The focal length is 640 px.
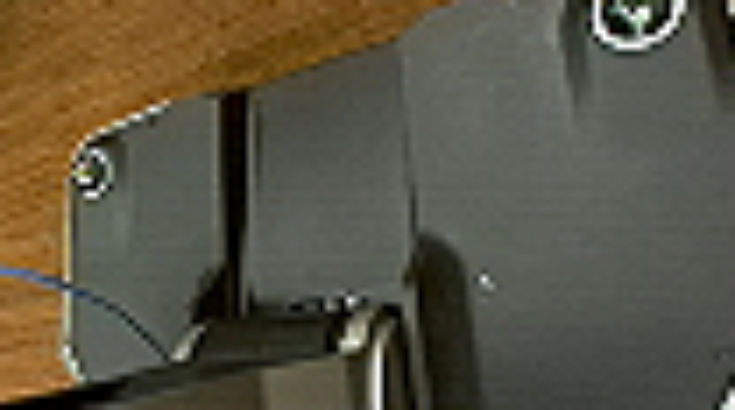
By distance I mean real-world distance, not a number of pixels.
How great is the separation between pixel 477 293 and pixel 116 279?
39.1 centimetres

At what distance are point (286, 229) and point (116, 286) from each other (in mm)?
203

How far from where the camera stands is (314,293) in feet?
1.885

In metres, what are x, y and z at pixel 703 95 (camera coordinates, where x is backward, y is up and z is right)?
(-0.444, 0.070, 0.214)

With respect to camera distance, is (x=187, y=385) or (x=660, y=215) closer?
(x=187, y=385)

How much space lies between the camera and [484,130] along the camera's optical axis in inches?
19.64

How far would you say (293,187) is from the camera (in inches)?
24.36

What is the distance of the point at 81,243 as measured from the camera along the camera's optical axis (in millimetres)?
689

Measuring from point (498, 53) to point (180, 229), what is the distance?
0.340 m

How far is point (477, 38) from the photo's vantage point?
515 millimetres

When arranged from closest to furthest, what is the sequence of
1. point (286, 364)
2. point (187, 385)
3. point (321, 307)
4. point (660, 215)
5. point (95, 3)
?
point (187, 385), point (286, 364), point (660, 215), point (321, 307), point (95, 3)

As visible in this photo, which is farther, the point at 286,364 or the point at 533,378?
the point at 533,378

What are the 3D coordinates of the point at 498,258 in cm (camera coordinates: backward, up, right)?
(-47.5, -3.9, 9.3)

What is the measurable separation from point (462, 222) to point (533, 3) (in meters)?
0.171

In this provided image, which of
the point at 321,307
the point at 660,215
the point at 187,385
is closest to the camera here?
the point at 187,385

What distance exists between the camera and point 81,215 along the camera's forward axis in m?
0.691

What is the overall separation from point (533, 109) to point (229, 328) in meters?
0.279

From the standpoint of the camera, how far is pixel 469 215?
0.490 metres

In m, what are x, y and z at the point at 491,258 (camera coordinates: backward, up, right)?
(-0.476, -0.039, 0.088)

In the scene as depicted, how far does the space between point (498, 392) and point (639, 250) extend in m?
0.132

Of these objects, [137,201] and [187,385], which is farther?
[137,201]

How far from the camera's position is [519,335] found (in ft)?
1.494

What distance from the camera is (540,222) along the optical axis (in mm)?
471
